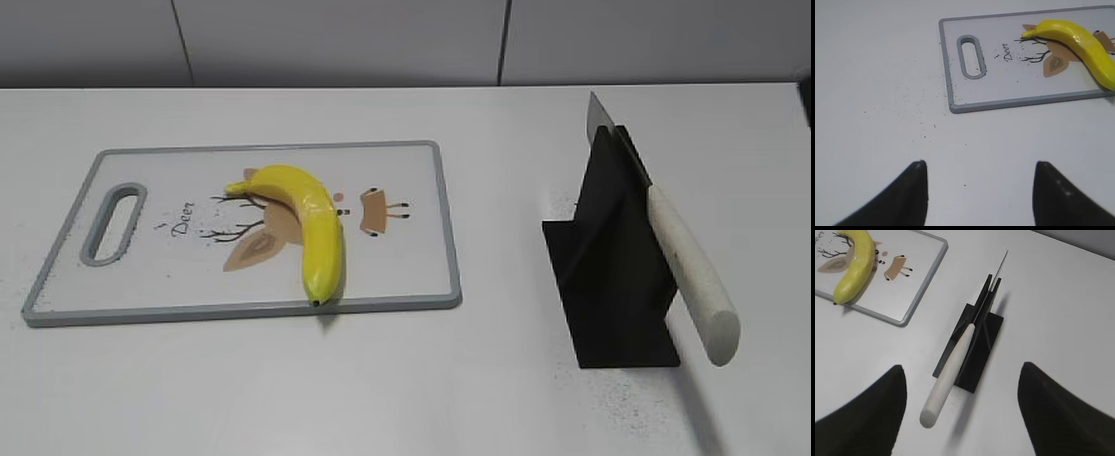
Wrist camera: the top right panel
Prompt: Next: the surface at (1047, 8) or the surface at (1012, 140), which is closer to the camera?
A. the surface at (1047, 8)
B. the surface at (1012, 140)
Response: B

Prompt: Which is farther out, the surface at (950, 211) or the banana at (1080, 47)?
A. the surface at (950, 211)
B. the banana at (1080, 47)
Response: B

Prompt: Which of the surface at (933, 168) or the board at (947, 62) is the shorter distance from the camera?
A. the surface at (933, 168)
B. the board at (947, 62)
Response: A

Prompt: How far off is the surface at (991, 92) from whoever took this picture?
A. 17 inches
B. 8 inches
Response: A

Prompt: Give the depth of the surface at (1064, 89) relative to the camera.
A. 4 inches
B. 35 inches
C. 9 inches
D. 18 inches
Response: D

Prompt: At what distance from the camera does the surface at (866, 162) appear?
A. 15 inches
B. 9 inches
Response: A

